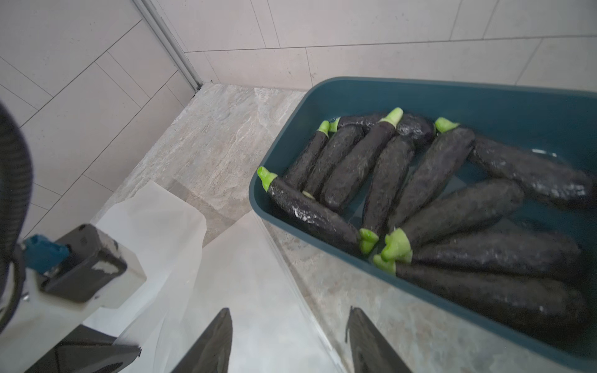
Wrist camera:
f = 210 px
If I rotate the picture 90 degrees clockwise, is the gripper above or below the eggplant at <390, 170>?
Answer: Above.
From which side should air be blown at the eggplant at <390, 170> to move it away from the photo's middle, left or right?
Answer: Left.
